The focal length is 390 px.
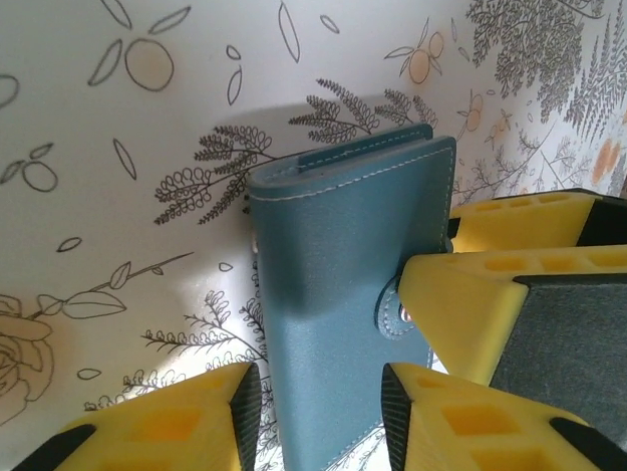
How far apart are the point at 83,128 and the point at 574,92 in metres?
0.274

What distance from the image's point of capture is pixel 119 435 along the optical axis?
0.061 m

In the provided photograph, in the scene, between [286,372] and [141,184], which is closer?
[141,184]

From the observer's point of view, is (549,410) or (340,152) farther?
(340,152)

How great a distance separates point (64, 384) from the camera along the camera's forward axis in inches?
3.20

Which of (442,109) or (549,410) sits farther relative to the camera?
(442,109)

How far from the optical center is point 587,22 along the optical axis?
0.220 meters

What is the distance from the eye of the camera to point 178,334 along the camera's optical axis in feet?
0.318

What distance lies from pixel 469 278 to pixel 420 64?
0.247 feet

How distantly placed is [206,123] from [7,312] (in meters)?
0.052

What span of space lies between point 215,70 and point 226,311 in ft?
0.196

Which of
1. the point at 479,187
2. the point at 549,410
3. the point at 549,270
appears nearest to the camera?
the point at 549,410

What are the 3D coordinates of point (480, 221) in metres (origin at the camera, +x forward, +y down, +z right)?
(0.151, -0.005, 0.065)

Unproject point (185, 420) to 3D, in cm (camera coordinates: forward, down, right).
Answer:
(7.1, 3.4, -2.3)

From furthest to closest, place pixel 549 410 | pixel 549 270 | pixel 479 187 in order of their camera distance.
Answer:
pixel 479 187
pixel 549 270
pixel 549 410

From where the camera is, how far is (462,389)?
74mm

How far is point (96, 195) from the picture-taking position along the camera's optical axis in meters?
0.075

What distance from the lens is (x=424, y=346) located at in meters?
0.151

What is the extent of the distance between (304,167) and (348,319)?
0.150 feet

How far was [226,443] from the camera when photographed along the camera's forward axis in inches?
2.51

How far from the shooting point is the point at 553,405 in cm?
9.2

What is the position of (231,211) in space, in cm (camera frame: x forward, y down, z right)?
(9.7, -0.6, -2.0)

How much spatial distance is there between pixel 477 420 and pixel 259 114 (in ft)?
0.260
